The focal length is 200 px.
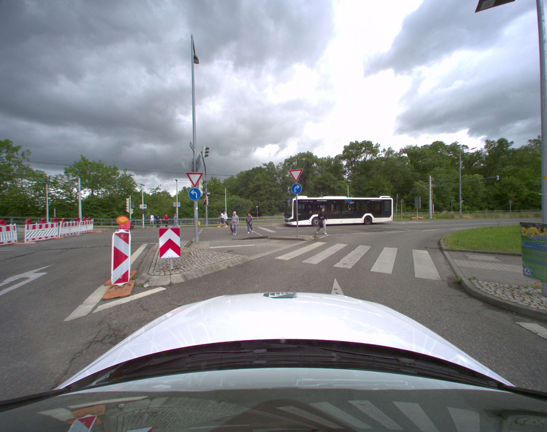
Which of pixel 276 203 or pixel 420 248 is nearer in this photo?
pixel 420 248

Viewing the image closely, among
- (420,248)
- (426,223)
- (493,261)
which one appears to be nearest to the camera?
(493,261)

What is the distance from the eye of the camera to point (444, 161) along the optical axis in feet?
200

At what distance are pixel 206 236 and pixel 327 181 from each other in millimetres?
37667

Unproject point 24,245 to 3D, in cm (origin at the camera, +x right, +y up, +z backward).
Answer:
(-1318, -158, -1067)

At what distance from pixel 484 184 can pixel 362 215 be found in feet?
198

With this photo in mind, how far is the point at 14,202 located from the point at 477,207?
94218mm

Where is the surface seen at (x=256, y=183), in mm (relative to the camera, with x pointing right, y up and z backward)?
(-6520, 9701, -63746)

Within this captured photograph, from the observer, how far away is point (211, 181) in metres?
66.3

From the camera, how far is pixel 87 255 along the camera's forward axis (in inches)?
302

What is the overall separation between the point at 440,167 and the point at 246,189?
5950 centimetres

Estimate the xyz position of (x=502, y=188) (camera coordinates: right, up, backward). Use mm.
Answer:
(61583, 7177, -55847)

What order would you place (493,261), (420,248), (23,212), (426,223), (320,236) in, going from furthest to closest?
(23,212) → (426,223) → (320,236) → (420,248) → (493,261)

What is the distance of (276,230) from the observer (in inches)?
664

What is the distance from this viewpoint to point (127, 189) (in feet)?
115

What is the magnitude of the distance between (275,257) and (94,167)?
134 ft

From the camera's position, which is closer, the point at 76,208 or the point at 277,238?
the point at 277,238

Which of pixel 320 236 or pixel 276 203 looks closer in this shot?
pixel 320 236

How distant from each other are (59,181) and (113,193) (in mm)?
9473

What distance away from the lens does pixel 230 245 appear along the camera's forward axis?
30.7 feet

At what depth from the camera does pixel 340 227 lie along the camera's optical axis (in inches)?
732

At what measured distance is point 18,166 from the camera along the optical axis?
1196 inches

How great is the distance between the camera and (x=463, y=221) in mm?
24078
